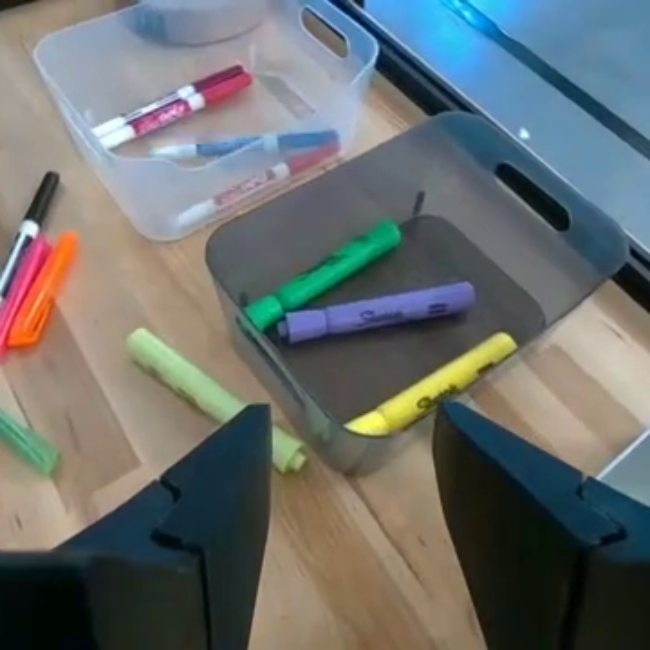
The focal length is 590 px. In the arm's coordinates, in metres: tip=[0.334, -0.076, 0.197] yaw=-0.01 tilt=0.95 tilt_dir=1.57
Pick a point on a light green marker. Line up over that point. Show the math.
Light green marker: at (212, 398)
Going straight down, the gripper lands at: (333, 601)
Offset right in the image ≈ -0.065 m
Offset up in the image ≈ 0.101 m
Image right, in the arm's axes = (cos(yaw), sin(yaw)) = (cos(-0.01), sin(-0.01)) = (1.000, -0.010)
Image up, in the arm's axes = (-sin(yaw), cos(yaw)) = (0.010, 1.000)
Move = offset right × image right + offset up × image up = -0.065 × (1.000, -0.010) + 0.101 × (0.010, 1.000) = (-0.064, 0.102) m
Goal = tip + move = (0.334, -0.076) + (-0.064, 0.102) = (0.270, 0.026) m
Length of the move = √((-0.064)² + 0.102²) = 0.120 m
Lined up before the move (within 0.02 m)? 0.120 ≥ 0.02, so no
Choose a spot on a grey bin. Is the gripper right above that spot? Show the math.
Grey bin: at (510, 201)
Going straight down, the gripper lands at: (333, 601)
Offset right in the image ≈ 0.116 m
Offset up in the image ≈ 0.225 m
Image right, in the arm's axes = (cos(yaw), sin(yaw)) = (cos(-0.01), sin(-0.01)) = (1.000, -0.010)
Image up, in the arm's axes = (-sin(yaw), cos(yaw)) = (0.010, 1.000)
Move = offset right × image right + offset up × image up = 0.116 × (1.000, -0.010) + 0.225 × (0.010, 1.000) = (0.118, 0.224) m
Goal = tip + move = (0.334, -0.076) + (0.118, 0.224) = (0.452, 0.148) m
Length of the move = √(0.118² + 0.224²) = 0.253 m
Lined up (within 0.02 m)? 0.253 ≥ 0.02, so no
